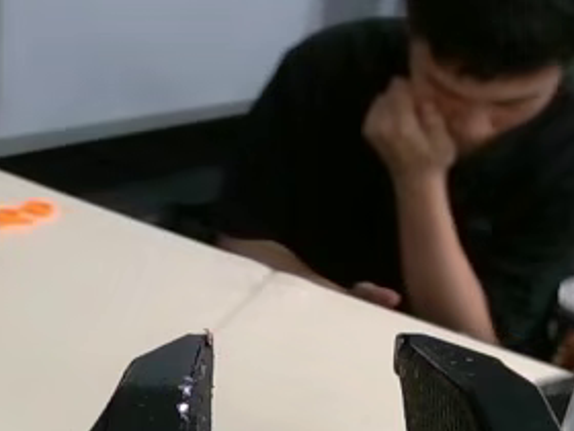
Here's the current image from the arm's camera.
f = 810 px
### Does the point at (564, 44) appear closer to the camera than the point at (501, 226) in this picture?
yes

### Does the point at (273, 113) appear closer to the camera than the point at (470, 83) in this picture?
no

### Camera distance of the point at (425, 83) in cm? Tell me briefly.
The depth is 85.0cm.

